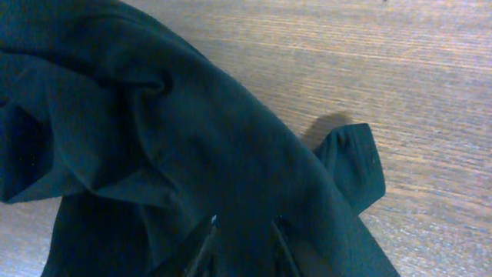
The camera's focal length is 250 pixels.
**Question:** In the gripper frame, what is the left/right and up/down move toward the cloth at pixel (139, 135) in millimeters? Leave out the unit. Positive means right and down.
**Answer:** (-68, -5)

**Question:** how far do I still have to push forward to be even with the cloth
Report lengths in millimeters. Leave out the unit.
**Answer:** 75

